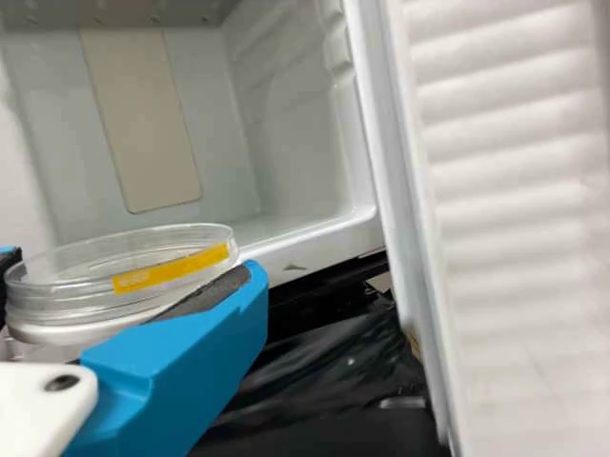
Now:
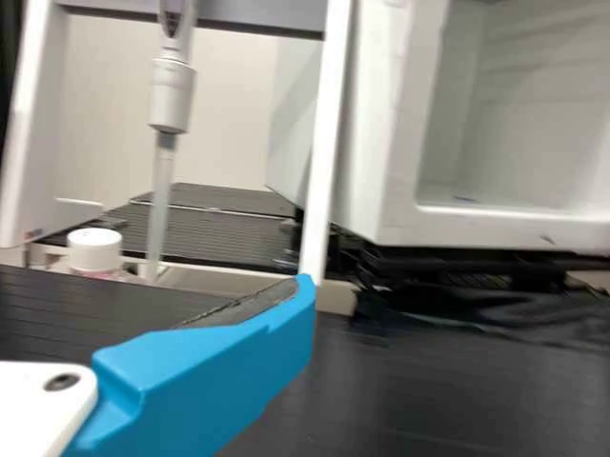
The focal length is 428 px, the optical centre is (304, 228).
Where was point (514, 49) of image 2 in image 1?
[253, 61]
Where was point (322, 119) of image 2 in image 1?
out of view
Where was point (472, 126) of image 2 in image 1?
[254, 149]
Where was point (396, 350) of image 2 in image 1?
out of view
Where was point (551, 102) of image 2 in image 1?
[293, 107]
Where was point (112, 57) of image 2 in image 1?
out of view
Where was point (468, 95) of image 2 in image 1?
[239, 120]
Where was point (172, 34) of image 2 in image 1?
out of view
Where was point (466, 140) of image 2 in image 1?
[256, 165]
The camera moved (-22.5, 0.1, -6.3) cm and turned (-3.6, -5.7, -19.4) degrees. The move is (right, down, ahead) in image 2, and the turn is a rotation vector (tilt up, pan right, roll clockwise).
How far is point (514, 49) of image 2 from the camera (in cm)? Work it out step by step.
In image 1: (253, 61)
Lens distortion: small
With the camera's turn undone = (253, 61) rotated by (3.6, 5.7, 19.4) degrees = (359, 29)
Parallax in x = 359 - 514 = -155 px
Pixels from centre = 359 - 304 = 55 px
Depth = (focal length * move right - pixels from centre * move ahead) / parallax = (428 * (-22.5) - 55 * (-6.3)) / (-155) = (-9630 - (-346.5)) / (-155) = -9283.5 / (-155) = 59.9 cm
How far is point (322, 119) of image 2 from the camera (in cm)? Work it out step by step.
In image 1: out of view, so can't triangulate
Depth ≈ 36.8 cm
